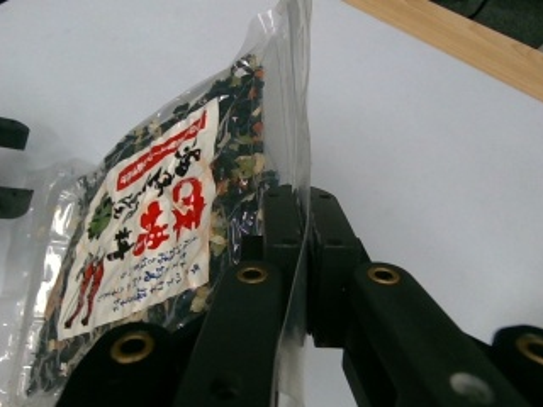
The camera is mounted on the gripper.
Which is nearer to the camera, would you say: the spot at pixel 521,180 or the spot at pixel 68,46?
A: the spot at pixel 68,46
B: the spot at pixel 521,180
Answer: B: the spot at pixel 521,180
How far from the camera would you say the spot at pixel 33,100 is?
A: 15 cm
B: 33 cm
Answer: B: 33 cm
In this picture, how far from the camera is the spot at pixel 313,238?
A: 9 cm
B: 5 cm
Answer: A: 9 cm
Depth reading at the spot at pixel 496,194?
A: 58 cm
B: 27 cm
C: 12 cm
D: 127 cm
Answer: B: 27 cm
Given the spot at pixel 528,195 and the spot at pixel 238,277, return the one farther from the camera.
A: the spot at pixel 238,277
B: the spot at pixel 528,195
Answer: B: the spot at pixel 528,195
